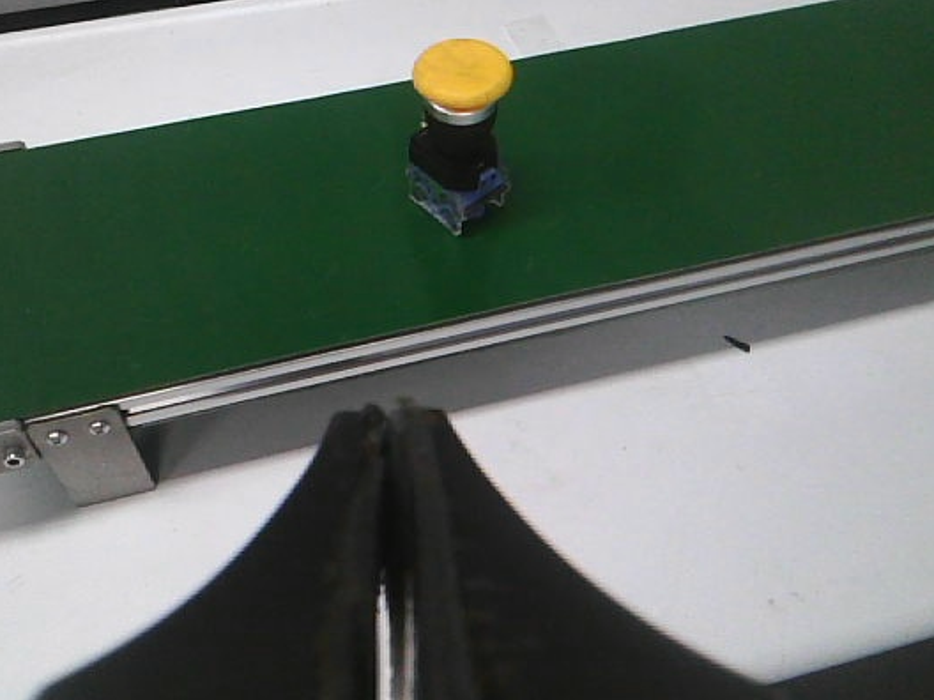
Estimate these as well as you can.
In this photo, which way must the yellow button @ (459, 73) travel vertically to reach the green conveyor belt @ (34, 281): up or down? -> down
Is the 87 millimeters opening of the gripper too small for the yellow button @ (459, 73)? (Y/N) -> N
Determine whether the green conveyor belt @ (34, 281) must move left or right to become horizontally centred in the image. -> right
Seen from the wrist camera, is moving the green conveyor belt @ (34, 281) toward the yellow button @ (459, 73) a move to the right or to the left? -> right
